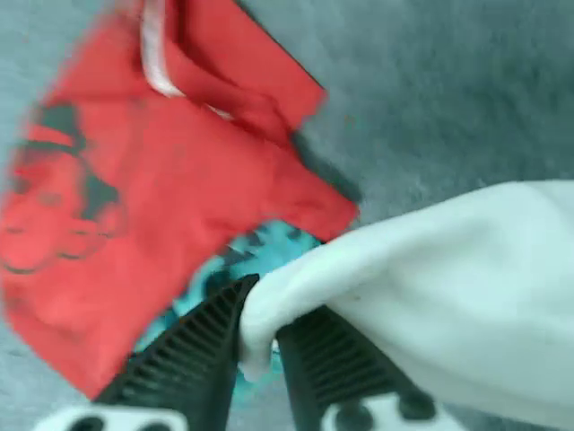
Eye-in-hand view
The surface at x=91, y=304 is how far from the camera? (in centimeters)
about 21.3 centimeters
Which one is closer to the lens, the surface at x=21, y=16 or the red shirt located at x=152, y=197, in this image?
the red shirt located at x=152, y=197
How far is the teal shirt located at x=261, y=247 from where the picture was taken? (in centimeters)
about 21.4 centimeters
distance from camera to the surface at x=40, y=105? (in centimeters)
about 25.5 centimeters
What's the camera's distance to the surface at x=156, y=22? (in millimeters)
about 231 millimeters
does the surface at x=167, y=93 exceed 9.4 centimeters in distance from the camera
yep
